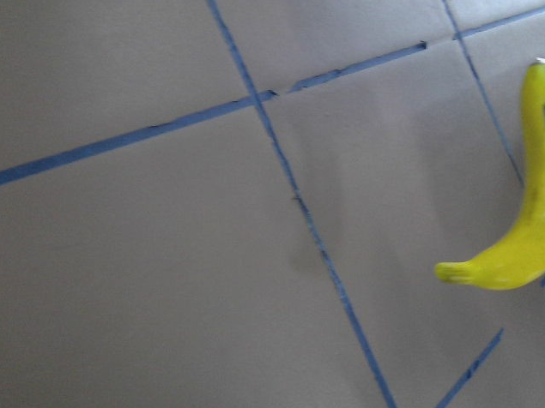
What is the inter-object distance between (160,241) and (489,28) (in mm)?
648

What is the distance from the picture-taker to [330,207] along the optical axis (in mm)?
423

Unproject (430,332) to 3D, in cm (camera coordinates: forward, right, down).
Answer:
(45.6, 18.1, 14.7)

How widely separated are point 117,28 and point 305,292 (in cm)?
29.4

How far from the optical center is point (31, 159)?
0.295 metres

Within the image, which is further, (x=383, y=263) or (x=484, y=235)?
(x=484, y=235)

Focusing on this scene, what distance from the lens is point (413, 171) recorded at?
49.9 cm

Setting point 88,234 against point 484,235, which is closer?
point 88,234

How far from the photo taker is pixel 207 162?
0.363 meters

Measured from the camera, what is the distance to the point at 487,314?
513 mm

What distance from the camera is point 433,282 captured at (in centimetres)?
47.6

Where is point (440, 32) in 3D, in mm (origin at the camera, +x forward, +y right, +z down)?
(590, 249, -255)

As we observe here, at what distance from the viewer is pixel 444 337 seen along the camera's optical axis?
1.527ft

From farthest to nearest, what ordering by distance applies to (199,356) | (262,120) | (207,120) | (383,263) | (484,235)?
(484,235), (383,263), (262,120), (207,120), (199,356)

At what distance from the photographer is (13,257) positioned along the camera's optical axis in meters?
0.277

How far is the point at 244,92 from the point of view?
0.399 m

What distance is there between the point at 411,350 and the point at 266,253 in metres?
0.205

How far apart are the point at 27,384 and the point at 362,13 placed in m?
0.523

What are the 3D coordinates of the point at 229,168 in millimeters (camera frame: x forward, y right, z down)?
(373, -40, -33)

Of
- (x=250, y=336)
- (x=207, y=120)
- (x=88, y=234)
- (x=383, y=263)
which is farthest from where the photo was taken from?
(x=383, y=263)

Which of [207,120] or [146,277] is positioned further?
[207,120]

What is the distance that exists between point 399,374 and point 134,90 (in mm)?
385

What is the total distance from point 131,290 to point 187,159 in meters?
0.121
